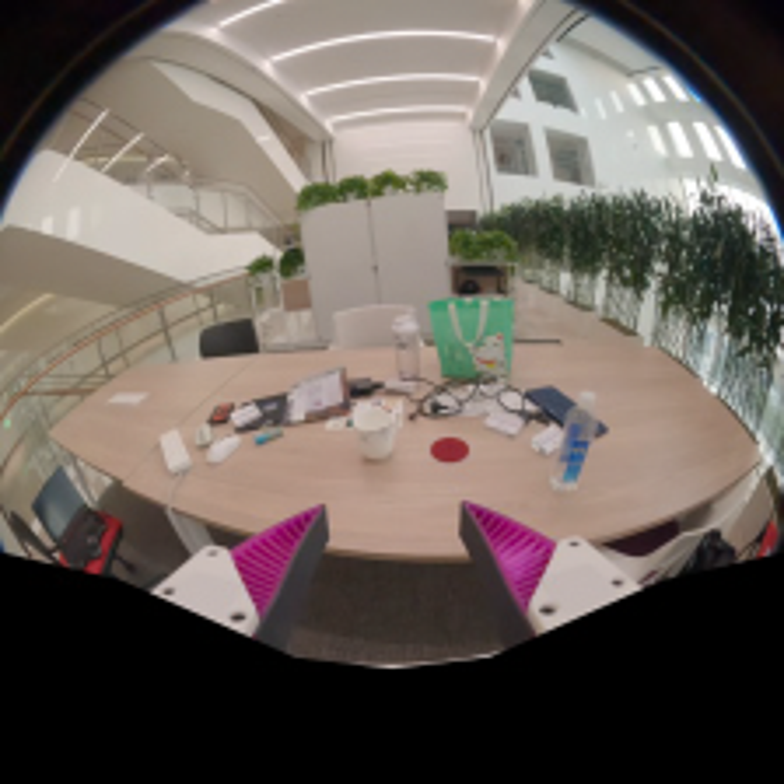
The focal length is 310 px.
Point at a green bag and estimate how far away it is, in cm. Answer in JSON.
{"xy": [474, 337], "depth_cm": 92.9}
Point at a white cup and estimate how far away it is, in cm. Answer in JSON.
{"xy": [376, 428], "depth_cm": 63.6}
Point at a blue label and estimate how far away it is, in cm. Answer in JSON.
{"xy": [575, 446], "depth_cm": 47.5}
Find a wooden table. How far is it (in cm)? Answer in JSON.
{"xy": [404, 509], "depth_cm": 55.0}
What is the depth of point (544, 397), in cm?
85.2
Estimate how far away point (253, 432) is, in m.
0.83
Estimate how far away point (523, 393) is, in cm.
88.8
